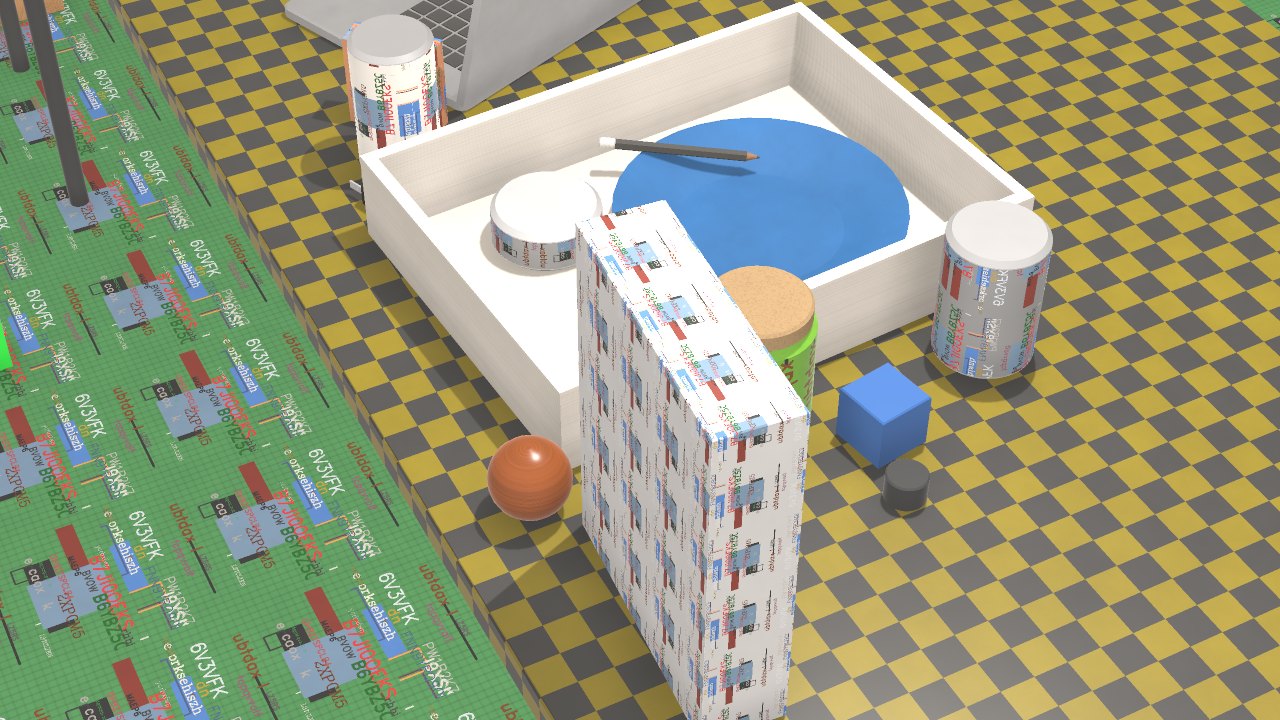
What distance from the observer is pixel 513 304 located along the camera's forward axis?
153.9 centimetres

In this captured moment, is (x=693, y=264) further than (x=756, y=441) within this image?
Yes

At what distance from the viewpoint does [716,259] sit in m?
1.571

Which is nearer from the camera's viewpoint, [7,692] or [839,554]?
[839,554]

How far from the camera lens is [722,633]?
3.891 feet

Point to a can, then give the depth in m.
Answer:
[990,289], 1.424 m

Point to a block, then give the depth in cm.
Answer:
(883, 415), 139.5 cm

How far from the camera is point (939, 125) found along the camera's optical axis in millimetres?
1582

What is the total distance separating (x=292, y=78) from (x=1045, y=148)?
629 millimetres

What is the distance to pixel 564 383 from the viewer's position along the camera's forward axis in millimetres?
1372

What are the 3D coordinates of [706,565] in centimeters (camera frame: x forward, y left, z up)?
(114.1, -3.6, -11.3)

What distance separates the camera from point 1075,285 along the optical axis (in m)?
1.561

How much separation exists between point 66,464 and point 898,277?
1.539 m

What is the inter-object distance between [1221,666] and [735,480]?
38.8 cm

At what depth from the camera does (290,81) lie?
175.1 cm

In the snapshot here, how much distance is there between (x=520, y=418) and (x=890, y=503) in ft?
0.866

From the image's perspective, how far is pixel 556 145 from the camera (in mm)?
1640

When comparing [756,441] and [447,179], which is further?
[447,179]

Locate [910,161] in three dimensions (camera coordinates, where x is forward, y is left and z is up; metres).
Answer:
(1.629, -0.212, 0.156)
